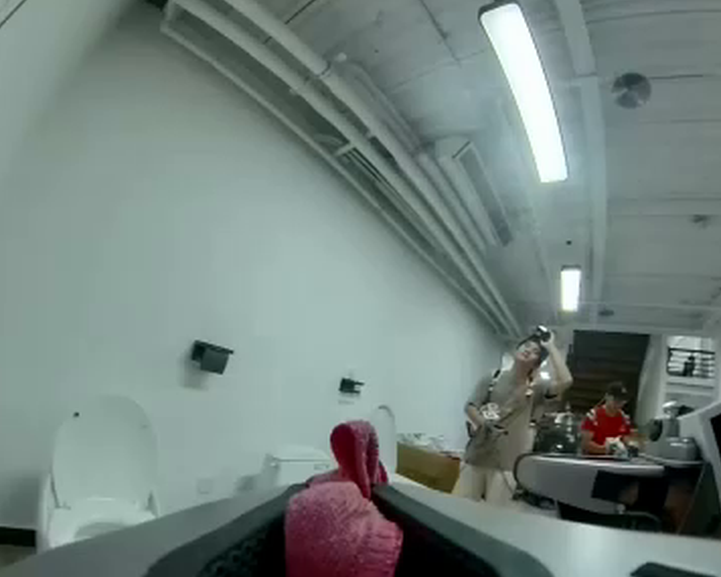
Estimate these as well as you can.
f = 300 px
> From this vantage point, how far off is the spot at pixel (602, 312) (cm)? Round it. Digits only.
366
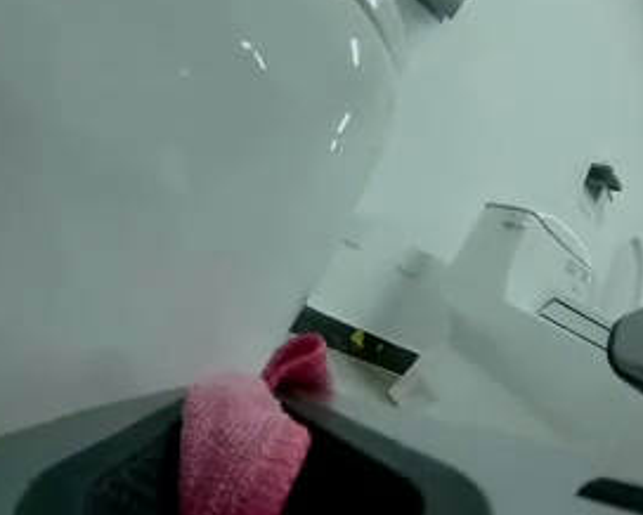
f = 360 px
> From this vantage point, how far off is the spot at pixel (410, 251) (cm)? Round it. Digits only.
110
